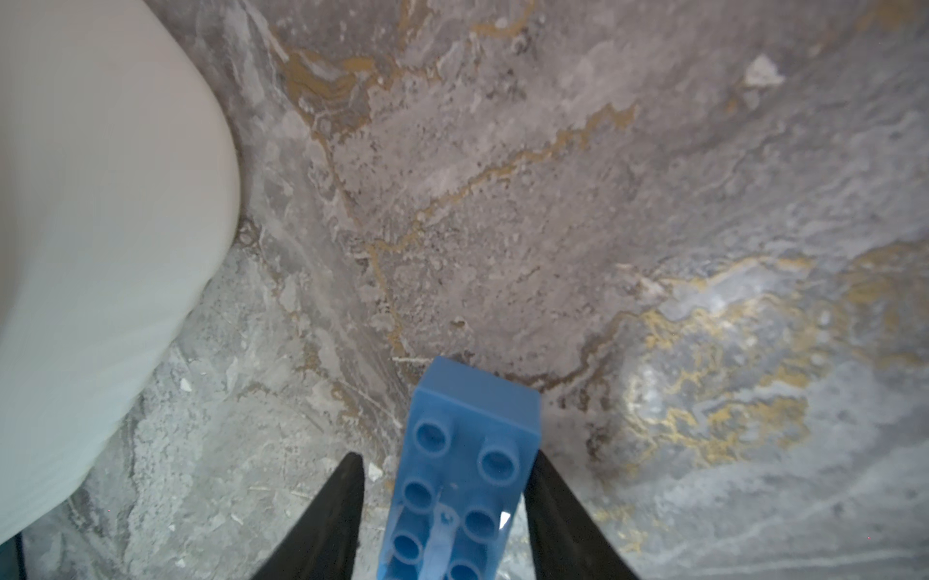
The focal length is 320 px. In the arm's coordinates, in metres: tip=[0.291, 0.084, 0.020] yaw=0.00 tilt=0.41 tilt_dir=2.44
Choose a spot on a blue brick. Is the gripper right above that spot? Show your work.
Blue brick: at (472, 436)
Where the gripper would land: (438, 469)
Error right in the picture ≈ 0.011 m
Error up in the picture ≈ 0.018 m
Picture right, in the arm's axes = (cos(yaw), sin(yaw)) = (cos(0.00), sin(0.00)) = (1.000, 0.000)
Picture up, in the arm's axes = (-sin(yaw), cos(yaw)) = (0.000, 1.000)
Move = error right × picture right + error up × picture up = 0.011 × (1.000, 0.000) + 0.018 × (0.000, 1.000) = (0.011, 0.018) m
Target = tip + move = (0.291, 0.084) + (0.011, 0.018) = (0.302, 0.102) m
Length of the move = √(0.011² + 0.018²) = 0.021 m
Lined up (within 0.02 m)? 0.021 ≥ 0.02, so no
